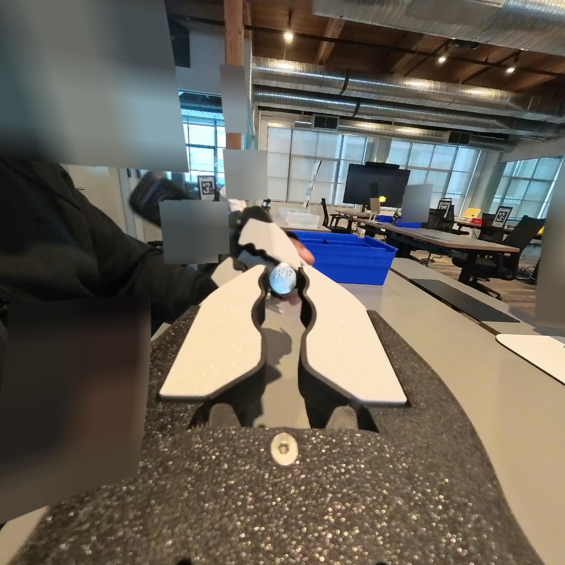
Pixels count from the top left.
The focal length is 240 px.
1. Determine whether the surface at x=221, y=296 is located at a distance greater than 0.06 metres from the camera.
yes
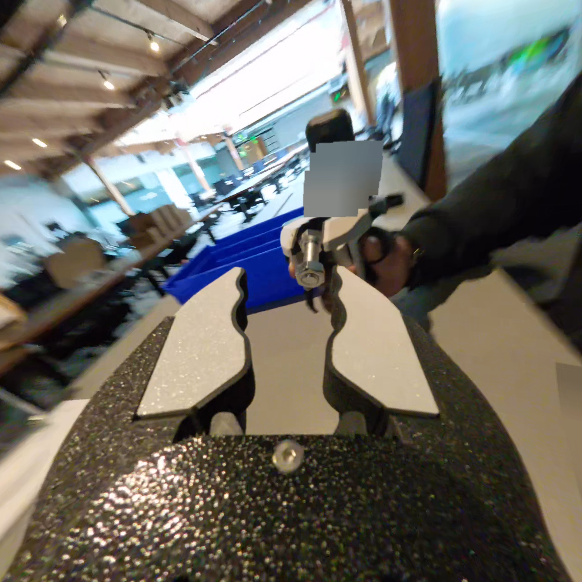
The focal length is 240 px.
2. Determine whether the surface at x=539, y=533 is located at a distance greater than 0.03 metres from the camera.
yes
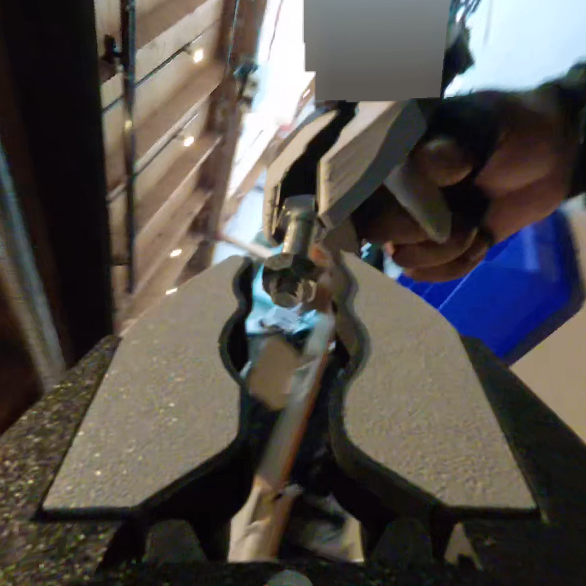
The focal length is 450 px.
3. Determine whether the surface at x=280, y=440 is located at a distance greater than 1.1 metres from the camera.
yes
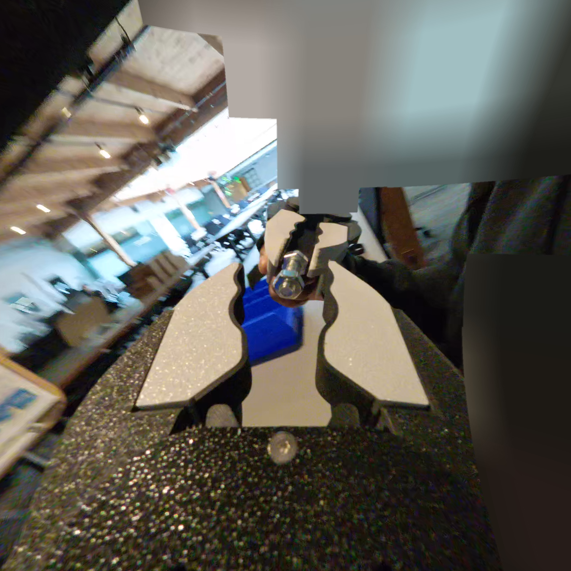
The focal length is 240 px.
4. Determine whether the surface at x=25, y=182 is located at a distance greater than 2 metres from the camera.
yes
